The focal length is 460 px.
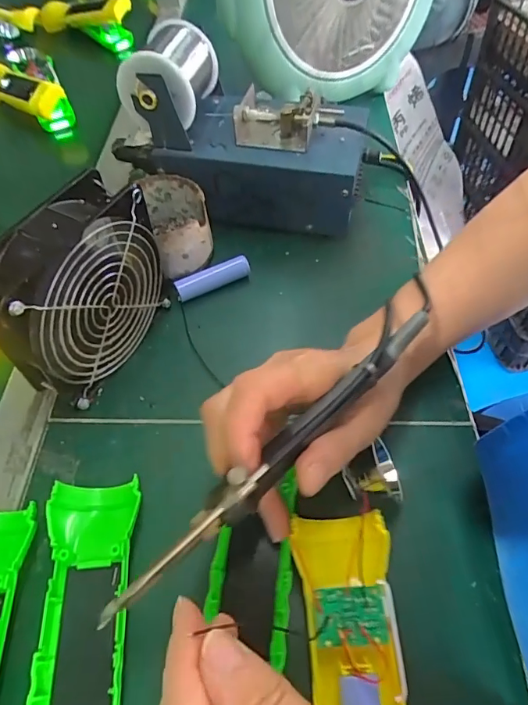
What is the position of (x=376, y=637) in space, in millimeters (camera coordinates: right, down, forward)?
(55, 139, 224)

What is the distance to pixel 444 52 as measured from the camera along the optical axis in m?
1.211

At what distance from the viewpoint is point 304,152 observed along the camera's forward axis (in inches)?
15.22

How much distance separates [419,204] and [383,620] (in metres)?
0.408

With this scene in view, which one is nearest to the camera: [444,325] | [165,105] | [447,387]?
[444,325]

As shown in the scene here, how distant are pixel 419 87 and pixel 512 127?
229 mm

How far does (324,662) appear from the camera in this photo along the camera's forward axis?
0.747ft

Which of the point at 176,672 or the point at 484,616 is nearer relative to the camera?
the point at 176,672

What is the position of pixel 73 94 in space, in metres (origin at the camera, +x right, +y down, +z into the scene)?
(-0.345, -0.468, 0.830)

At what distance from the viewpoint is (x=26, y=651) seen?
0.821 feet

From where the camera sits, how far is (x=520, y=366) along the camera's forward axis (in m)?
0.426

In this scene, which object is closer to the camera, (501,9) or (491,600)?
(491,600)

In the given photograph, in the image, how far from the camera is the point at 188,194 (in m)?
0.396

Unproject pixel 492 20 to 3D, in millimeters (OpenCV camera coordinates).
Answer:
(515, -748, 1033)

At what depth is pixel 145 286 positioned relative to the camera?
1.107ft

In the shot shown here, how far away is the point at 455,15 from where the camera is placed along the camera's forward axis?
114.9 centimetres

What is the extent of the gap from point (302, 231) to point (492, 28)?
1001 millimetres

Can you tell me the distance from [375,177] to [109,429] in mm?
352

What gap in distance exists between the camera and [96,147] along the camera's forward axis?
96.8 cm

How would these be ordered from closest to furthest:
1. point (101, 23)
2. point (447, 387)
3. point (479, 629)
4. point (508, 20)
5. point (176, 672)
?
point (176, 672) → point (479, 629) → point (447, 387) → point (101, 23) → point (508, 20)

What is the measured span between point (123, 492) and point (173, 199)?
258 millimetres

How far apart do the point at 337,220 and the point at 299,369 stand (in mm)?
226
